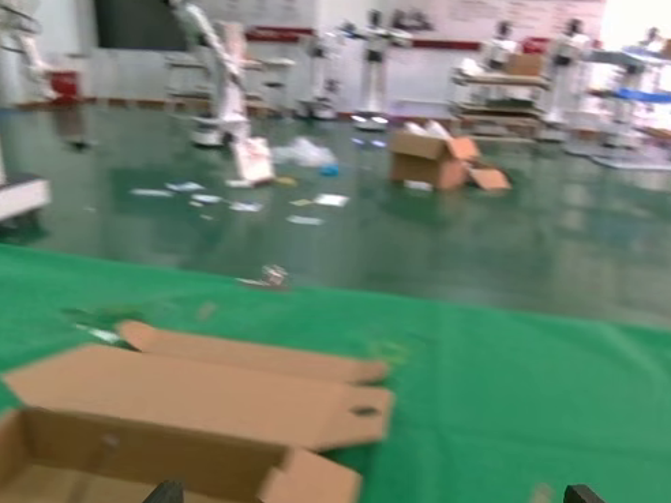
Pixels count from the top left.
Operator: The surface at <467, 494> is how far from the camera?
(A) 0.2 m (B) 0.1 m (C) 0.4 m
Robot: (C) 0.4 m
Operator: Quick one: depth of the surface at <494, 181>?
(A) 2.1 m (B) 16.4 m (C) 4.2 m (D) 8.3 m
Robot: (C) 4.2 m
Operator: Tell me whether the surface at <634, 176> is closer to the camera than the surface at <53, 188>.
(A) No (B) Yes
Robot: (A) No
